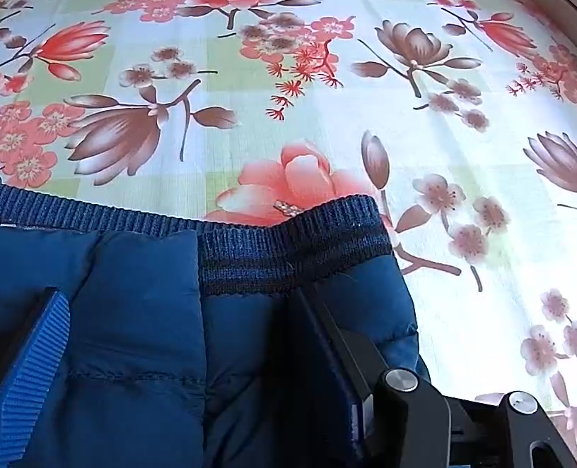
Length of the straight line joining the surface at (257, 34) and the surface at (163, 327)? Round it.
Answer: The distance is about 0.20 metres.
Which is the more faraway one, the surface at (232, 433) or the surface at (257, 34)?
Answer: The surface at (257, 34) lies farther out.
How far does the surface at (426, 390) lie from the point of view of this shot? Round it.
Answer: Close to 0.08 metres.
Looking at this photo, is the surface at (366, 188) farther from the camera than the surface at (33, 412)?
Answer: Yes
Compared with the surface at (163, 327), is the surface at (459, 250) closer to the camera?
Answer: No
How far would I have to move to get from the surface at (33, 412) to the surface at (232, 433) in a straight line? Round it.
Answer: About 0.05 metres apart.
